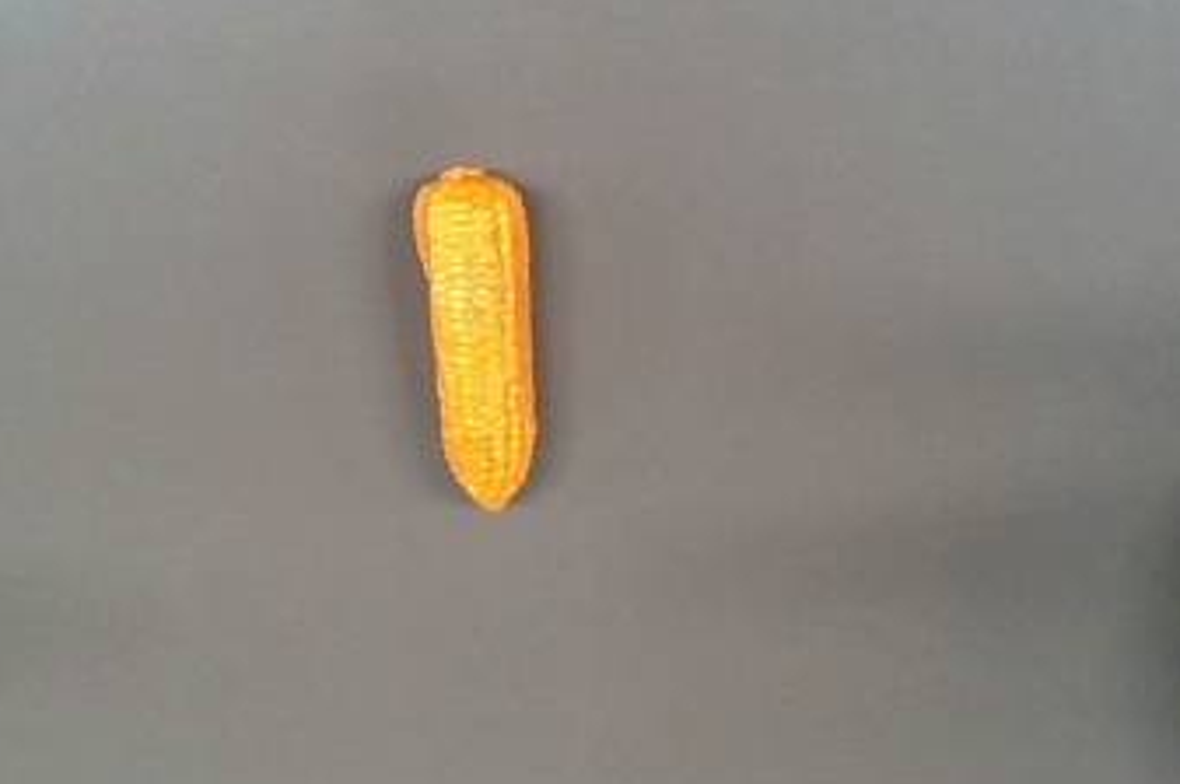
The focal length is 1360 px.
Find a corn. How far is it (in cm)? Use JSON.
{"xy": [474, 232], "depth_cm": 50.2}
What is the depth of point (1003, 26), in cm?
51.8
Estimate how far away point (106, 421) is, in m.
0.565
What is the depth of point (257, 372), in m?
0.558
